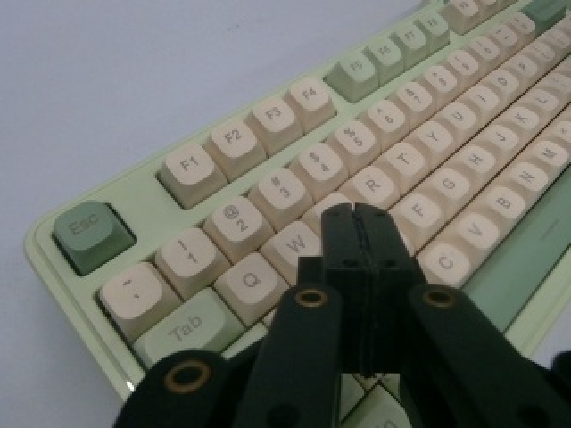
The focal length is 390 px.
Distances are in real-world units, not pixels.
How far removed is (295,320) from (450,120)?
13.2 centimetres

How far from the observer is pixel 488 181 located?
5.98 inches

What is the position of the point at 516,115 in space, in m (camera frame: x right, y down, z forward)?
(0.104, -0.045, 0.167)

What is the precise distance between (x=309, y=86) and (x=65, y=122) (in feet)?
0.415

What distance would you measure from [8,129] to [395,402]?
0.692ft

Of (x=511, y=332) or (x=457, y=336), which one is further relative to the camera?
(x=511, y=332)

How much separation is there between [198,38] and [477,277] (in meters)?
0.208

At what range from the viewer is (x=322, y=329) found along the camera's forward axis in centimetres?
6.2

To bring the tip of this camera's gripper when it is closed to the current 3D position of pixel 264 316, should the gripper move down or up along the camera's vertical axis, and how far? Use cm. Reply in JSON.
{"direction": "down", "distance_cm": 2.4}

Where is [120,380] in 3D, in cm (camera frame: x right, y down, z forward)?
(-4.6, 4.7, 11.1)

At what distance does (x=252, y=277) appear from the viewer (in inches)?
4.81

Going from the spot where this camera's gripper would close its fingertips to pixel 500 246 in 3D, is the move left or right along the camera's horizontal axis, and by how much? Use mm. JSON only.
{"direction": "right", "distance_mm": 61}

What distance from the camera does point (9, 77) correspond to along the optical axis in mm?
217

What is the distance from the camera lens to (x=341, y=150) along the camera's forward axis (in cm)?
14.8

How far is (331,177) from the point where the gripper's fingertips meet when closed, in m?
0.036

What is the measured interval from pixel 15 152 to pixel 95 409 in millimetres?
127

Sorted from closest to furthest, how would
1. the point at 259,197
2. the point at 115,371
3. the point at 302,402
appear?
1. the point at 302,402
2. the point at 115,371
3. the point at 259,197

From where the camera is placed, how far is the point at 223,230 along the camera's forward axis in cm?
12.7

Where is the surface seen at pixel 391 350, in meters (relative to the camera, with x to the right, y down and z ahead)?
(0.021, 0.027, 0.075)

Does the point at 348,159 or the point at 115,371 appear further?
the point at 348,159

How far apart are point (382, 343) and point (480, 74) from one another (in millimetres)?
162

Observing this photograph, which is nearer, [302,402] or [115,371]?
[302,402]

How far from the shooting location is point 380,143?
15.5cm

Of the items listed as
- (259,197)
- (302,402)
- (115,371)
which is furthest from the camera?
(259,197)

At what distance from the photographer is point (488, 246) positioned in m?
0.130

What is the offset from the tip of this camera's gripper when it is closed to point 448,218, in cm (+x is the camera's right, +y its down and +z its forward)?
(4.3, -0.6, 2.8)

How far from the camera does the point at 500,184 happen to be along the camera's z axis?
0.148 metres
